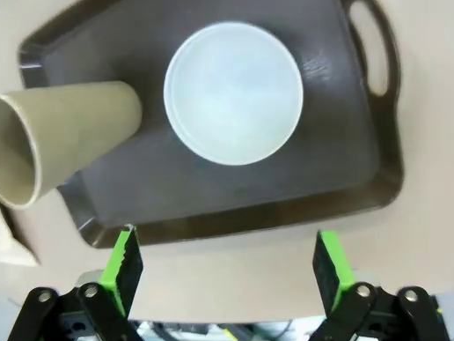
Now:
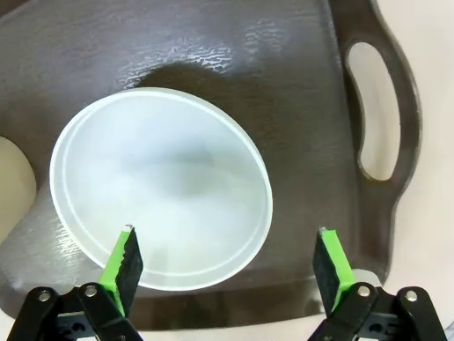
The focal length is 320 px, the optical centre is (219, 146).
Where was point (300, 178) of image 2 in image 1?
[328, 99]
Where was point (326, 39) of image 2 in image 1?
[335, 4]
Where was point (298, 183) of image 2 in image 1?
[327, 103]
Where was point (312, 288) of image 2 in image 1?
[346, 196]
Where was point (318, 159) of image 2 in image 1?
[339, 84]
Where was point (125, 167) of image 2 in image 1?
[210, 90]
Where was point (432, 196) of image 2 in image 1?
[434, 119]
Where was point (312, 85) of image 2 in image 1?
[329, 33]
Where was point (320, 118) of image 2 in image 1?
[337, 55]
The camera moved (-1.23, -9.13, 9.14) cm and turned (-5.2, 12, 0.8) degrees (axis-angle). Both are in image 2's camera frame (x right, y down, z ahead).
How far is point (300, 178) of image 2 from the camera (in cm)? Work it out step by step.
In image 1: (328, 99)
Lens distortion: too large to triangulate
Estimated depth ≈ 20.0 cm
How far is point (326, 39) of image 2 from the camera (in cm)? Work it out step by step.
In image 1: (335, 4)
Lens distortion: too large to triangulate
Estimated depth ≈ 16.7 cm
